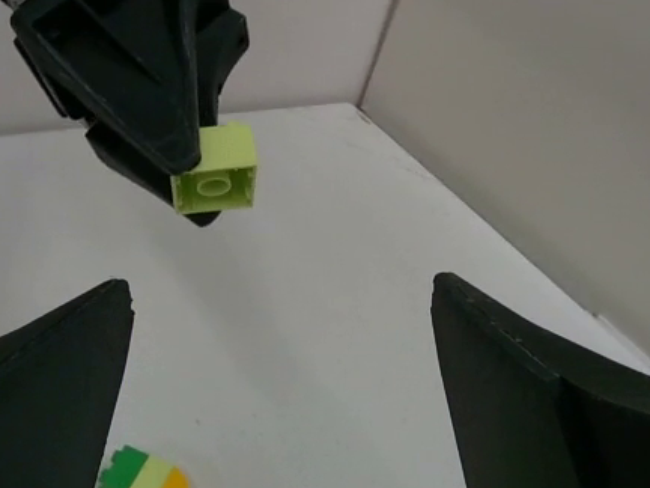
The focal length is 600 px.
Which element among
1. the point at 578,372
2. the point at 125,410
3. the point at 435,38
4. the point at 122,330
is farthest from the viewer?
the point at 435,38

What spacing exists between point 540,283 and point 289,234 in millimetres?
312

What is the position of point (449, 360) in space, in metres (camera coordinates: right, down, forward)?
(0.028, 0.026, 0.137)

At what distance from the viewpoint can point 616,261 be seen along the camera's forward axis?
2.329 ft

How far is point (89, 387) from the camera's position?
0.120 metres

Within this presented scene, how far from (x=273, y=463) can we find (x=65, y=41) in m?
0.367

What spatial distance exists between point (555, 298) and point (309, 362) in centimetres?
33.4

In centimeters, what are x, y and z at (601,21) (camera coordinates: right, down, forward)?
(31.3, -25.2, 66.8)

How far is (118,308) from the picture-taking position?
0.455 ft

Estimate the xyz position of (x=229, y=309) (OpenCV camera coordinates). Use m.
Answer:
(-0.095, 0.064, 0.588)

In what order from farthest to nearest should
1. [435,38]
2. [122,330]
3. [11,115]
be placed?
[435,38] > [11,115] > [122,330]

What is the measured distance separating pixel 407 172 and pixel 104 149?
0.644 m

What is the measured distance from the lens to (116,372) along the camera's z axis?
139 mm

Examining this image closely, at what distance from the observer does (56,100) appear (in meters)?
0.241

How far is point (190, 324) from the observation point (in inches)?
22.13

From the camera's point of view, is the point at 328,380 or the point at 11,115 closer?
the point at 328,380

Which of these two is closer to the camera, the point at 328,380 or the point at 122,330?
the point at 122,330

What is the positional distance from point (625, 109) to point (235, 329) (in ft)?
1.609

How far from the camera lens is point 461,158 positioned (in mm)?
876

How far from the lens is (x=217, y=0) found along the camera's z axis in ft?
0.933

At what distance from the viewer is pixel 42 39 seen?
0.677 ft

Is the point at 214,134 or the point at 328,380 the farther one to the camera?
the point at 328,380

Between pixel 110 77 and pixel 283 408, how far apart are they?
0.369m
